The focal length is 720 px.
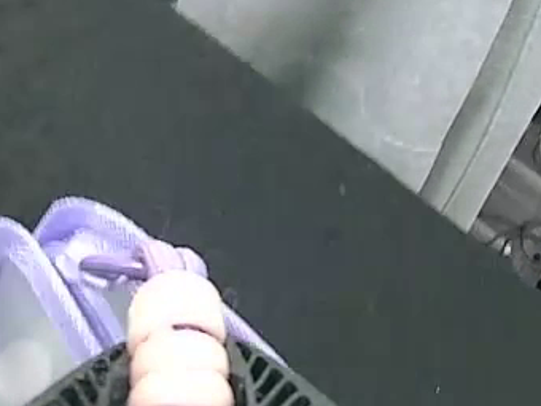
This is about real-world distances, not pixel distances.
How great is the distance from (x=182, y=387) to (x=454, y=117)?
709mm

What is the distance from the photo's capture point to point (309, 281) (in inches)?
17.59

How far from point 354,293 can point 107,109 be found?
0.20 metres

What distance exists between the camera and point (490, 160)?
85.8 cm

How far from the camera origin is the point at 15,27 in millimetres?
491

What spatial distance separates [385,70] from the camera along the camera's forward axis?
2.604ft

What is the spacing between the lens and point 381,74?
0.80 m

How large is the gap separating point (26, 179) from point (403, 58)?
46.6 centimetres

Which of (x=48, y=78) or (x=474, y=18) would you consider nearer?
(x=48, y=78)

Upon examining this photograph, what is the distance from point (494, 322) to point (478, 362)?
0.03 metres

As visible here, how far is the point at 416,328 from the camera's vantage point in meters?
0.45

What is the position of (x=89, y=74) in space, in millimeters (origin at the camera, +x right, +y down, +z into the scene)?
(-122, -87, 486)

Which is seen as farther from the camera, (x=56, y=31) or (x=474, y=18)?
(x=474, y=18)

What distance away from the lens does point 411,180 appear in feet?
2.73

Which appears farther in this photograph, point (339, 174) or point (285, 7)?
point (285, 7)

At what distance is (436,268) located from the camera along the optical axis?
482mm

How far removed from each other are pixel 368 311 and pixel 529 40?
1.366 ft

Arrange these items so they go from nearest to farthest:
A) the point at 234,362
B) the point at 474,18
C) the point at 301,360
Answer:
the point at 234,362 → the point at 301,360 → the point at 474,18

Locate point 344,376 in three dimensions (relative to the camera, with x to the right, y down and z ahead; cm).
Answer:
(4.3, 10.1, 41.8)

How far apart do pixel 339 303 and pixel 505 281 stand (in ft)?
0.41

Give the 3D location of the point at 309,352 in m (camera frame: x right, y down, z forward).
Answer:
(0.023, 0.087, 0.419)

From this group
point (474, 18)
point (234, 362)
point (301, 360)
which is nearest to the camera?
point (234, 362)

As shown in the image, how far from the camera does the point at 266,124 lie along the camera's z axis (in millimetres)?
507
